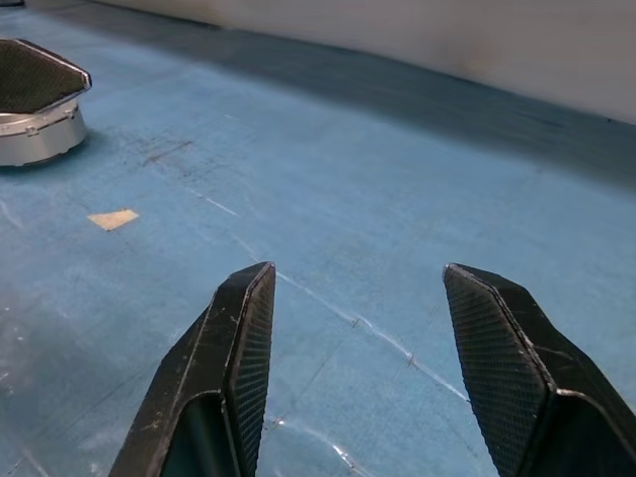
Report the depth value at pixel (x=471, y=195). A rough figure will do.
13 in
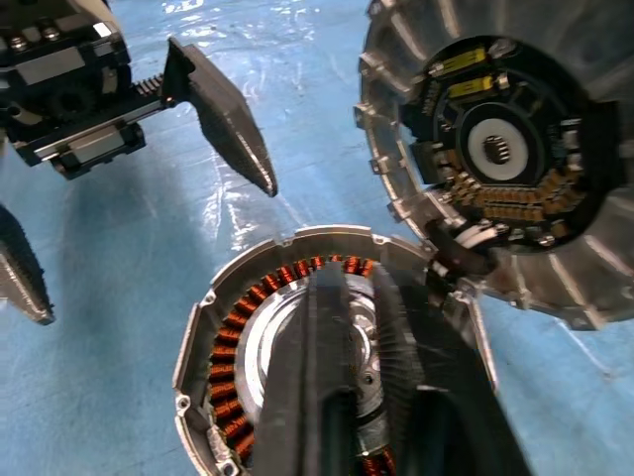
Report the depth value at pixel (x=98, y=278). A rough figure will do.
7 in
